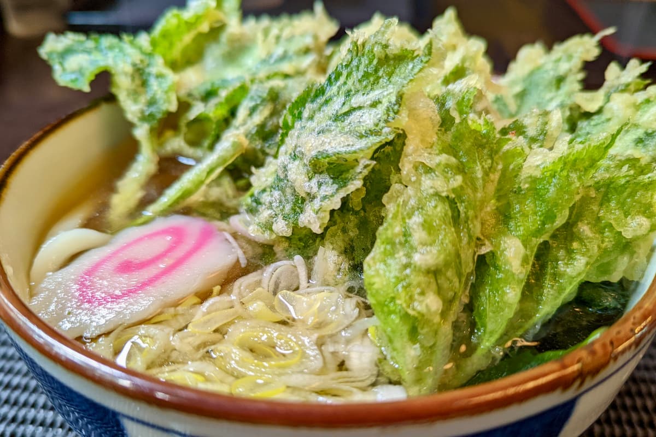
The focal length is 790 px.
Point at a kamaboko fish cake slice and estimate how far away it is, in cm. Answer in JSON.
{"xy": [134, 276], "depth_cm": 19.5}
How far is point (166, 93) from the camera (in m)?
0.255
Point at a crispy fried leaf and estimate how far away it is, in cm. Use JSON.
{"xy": [430, 232], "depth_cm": 16.5}
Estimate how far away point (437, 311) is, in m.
0.164
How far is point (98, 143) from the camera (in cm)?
25.3
